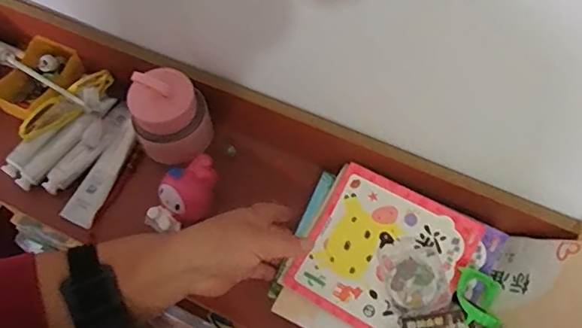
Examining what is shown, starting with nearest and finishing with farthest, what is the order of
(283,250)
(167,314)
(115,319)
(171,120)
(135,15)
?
(115,319)
(283,250)
(171,120)
(135,15)
(167,314)

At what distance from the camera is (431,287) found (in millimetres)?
464

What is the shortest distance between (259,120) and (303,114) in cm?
8.0

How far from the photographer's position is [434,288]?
0.464 meters

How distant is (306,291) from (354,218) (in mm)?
84

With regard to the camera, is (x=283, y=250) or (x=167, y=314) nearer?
(x=283, y=250)

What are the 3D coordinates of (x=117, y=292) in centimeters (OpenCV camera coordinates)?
(-12.8, 9.5, 38.0)

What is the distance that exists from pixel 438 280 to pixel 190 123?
0.932ft

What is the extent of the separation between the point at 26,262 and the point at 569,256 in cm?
43.0

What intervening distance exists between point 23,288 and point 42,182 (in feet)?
0.679

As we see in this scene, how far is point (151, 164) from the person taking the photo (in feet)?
1.918

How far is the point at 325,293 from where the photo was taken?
477 mm

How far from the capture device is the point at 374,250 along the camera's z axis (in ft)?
1.607

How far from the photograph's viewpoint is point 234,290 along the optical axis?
0.488 m

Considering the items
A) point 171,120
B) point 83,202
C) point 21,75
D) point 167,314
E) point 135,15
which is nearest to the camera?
point 171,120

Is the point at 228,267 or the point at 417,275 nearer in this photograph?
the point at 228,267

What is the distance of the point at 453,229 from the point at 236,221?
20.2 centimetres

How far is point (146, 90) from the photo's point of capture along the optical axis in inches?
19.29

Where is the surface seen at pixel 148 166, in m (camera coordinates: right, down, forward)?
(-0.161, 0.003, 0.582)

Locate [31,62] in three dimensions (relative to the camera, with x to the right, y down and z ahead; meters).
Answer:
(-0.317, -0.123, 0.627)

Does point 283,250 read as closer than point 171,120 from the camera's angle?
Yes

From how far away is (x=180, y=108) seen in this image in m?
0.490

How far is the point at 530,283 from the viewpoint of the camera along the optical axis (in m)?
0.447
